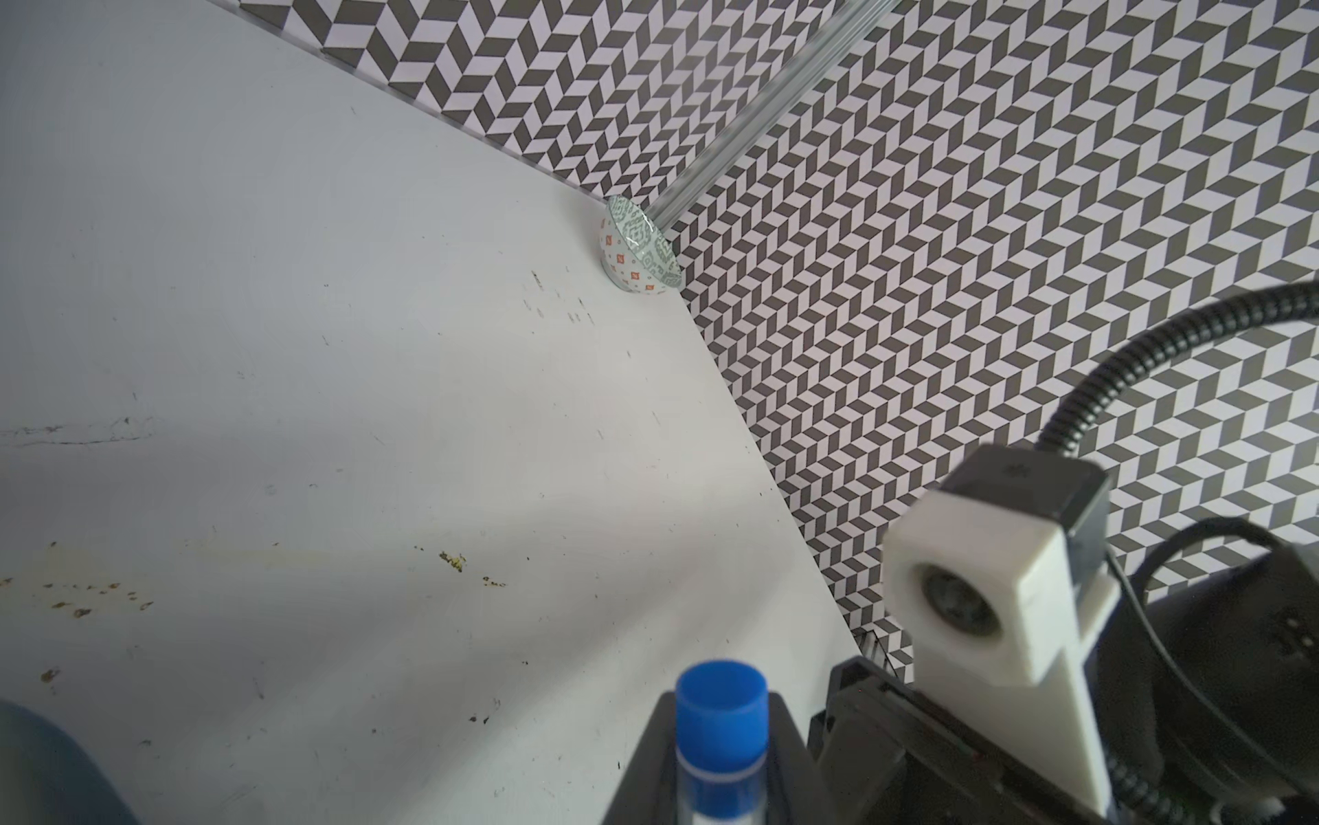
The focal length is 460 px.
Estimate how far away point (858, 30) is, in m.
0.627
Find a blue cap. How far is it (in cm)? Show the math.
Pixel: (721, 691)
Opposite edges: (676, 716), (767, 716)
Span in pixels = 767 − 676 = 91 px
Actual span ≈ 1.5 cm
Depth = focal length × actual span ÷ span in pixels = 460 × 1.5 ÷ 91 = 7.6 cm
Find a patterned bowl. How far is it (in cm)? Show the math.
Pixel: (625, 259)
Opposite edges: (614, 197), (651, 293)
Span in pixels = √((651 − 614)² + (293 − 197)²) = 103 px
Actual span ≈ 11.9 cm
Depth = focal length × actual span ÷ span in pixels = 460 × 11.9 ÷ 103 = 53.1 cm
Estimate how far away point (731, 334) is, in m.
0.740
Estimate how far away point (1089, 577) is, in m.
0.105
